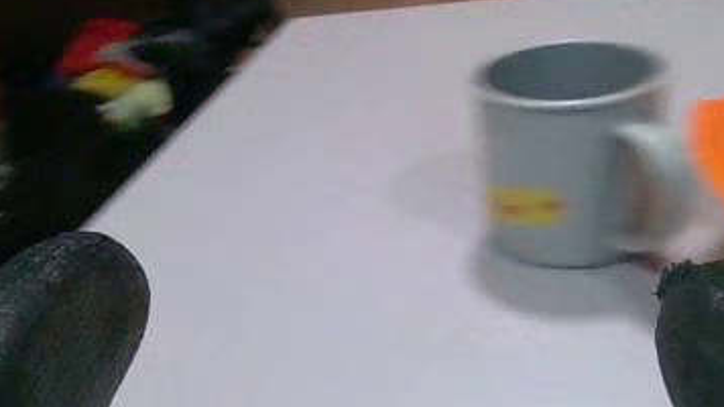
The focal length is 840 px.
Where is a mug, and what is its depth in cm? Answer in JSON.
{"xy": [588, 182], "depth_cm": 33.1}
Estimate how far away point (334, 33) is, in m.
0.752
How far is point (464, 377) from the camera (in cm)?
30.6
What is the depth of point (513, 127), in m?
0.334
